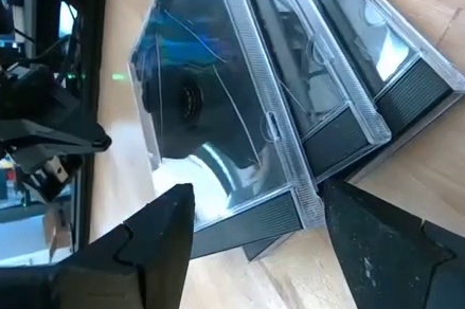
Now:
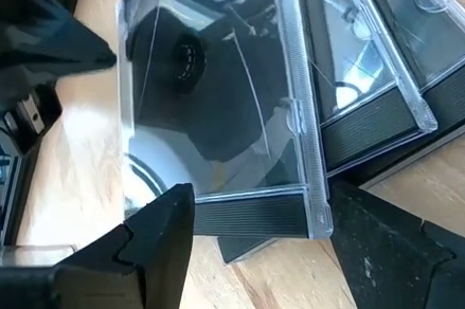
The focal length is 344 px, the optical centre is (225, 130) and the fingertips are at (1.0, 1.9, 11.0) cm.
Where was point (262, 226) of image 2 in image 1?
[268, 225]
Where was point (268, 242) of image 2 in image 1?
[282, 239]
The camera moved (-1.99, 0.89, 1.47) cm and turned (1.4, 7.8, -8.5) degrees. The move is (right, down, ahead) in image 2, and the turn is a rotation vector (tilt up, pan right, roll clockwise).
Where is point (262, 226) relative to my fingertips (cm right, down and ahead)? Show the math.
Match in image 1: (268, 225)
Lens distortion: small
With the camera's turn undone = (268, 225) rotated by (-1.4, -7.8, 8.5) degrees = (206, 235)
Disparity in x = 206 − 262 = -56 px
Pixels from centre = 206 − 225 = -19 px
Depth = (focal length × move right − pixels from centre × move ahead) / disparity = (344 × (-1.99) − (-19) × 1.47) / (-56) = (-684.56 − (-27.93)) / (-56) = -656.63 / (-56) = 11.7 cm
Right of the camera = (x − centre x) × depth / focal length = (262 − 225) × 11.7 / 344 = 1.3 cm
Down from the camera = (y − centre y) × depth / focal length = (226 − 130) × 11.7 / 344 = 3.3 cm
Offset = (right, down, depth) − fingertips = (1.3, 3.3, 11.7) − (1.0, 1.9, 11.0) = (0.3, 1.4, 0.7) cm
If I closed now, would that point be between the fingertips? maybe
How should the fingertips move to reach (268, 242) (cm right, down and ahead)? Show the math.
Match in image 1: (282, 239)
Lens distortion: small
With the camera's turn undone = (282, 239) rotated by (-1.4, -7.8, 8.5) degrees = (218, 251)
Disparity in x = 218 − 268 = -50 px
Pixels from centre = 218 − 225 = -7 px
Depth = (focal length × move right − pixels from centre × move ahead) / disparity = (344 × (-1.99) − (-7) × 1.47) / (-50) = (-684.56 − (-10.29)) / (-50) = -674.27 / (-50) = 13.5 cm
Right of the camera = (x − centre x) × depth / focal length = (268 − 225) × 13.5 / 344 = 1.7 cm
Down from the camera = (y − centre y) × depth / focal length = (242 − 130) × 13.5 / 344 = 4.4 cm
Offset = (right, down, depth) − fingertips = (1.7, 4.4, 13.5) − (1.0, 1.9, 11.0) = (0.7, 2.5, 2.5) cm
If I closed now, would that point be between the fingertips? no
